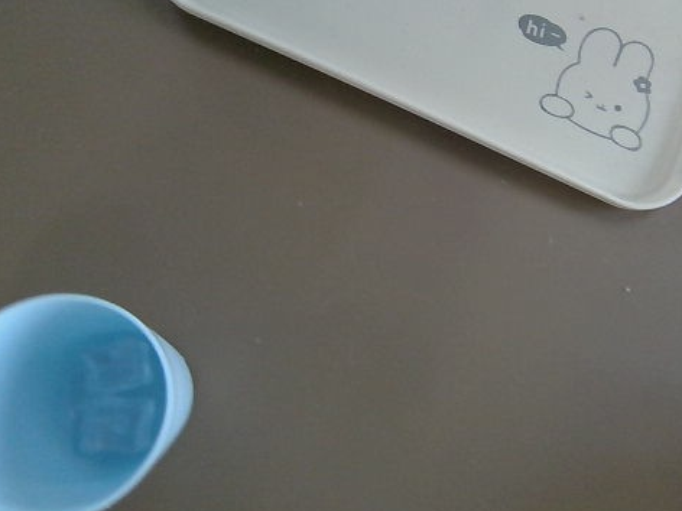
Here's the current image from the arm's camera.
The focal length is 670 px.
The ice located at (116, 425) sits 29 centimetres from the camera.
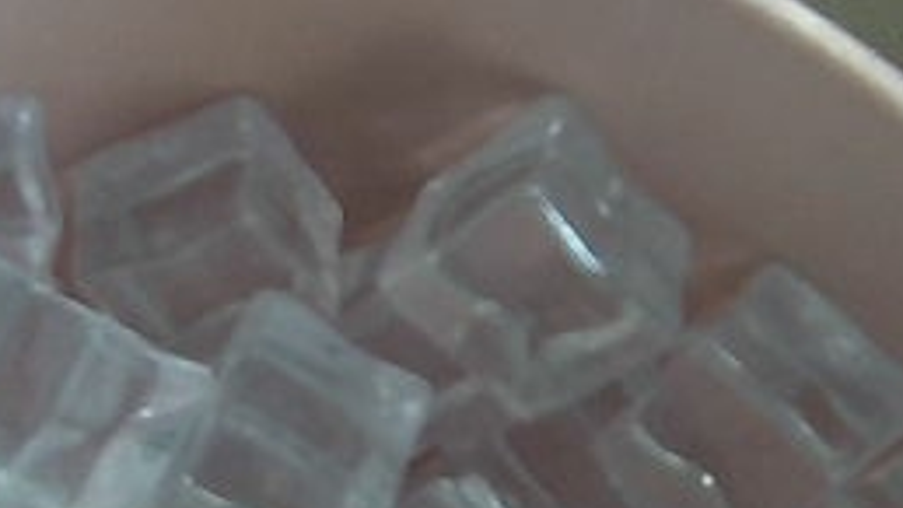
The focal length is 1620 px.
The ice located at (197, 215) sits 18 centimetres from the camera.
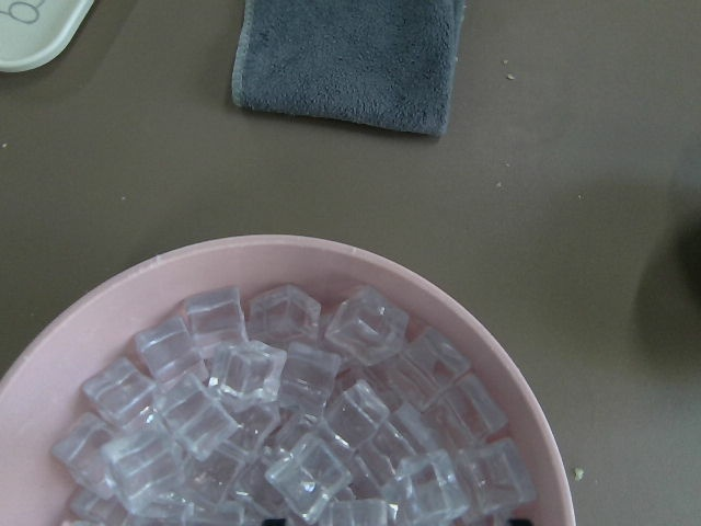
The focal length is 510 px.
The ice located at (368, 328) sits 20 centimetres from the camera.
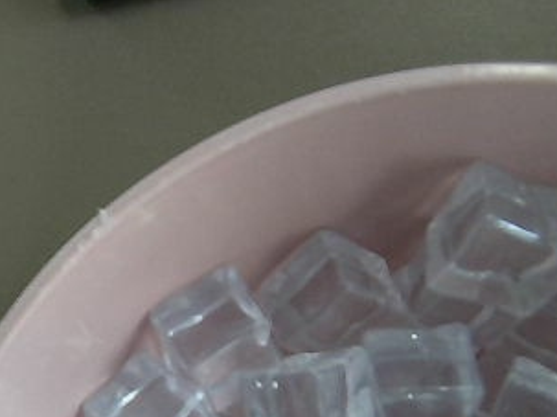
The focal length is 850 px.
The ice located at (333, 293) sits 18 centimetres from the camera.
